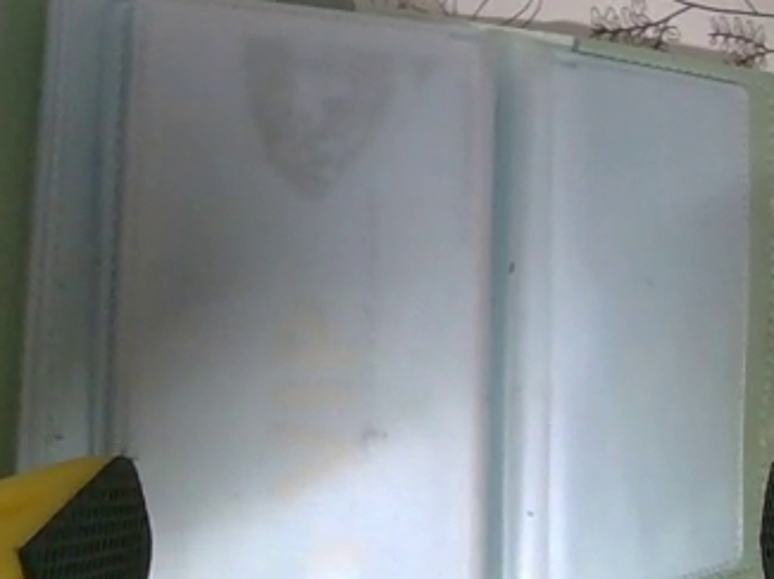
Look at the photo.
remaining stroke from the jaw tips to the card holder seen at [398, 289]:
5.2 cm
